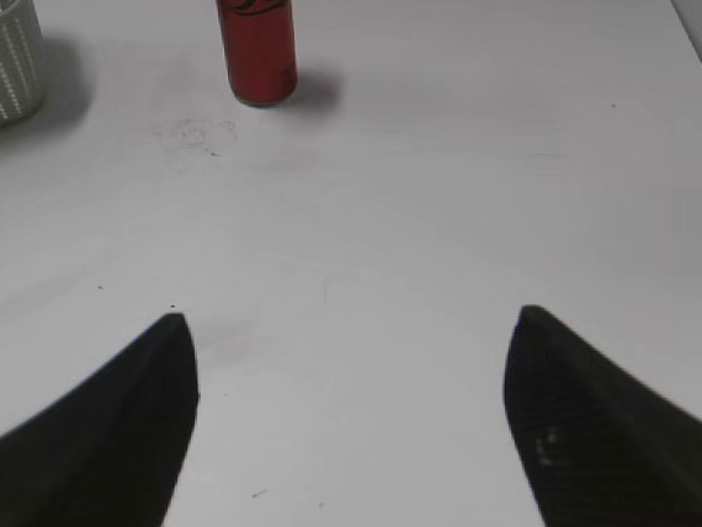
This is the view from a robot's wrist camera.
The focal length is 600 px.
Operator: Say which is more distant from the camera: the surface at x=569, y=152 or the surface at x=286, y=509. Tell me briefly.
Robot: The surface at x=569, y=152 is deeper.
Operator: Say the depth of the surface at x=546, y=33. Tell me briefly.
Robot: Approximately 53.4 cm.
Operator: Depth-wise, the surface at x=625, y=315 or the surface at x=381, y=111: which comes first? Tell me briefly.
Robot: It's the surface at x=625, y=315.
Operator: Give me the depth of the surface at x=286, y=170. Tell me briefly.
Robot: It's roughly 43.8 cm from the lens.
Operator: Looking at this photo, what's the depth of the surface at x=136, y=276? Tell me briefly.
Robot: Estimated at 38.4 cm.
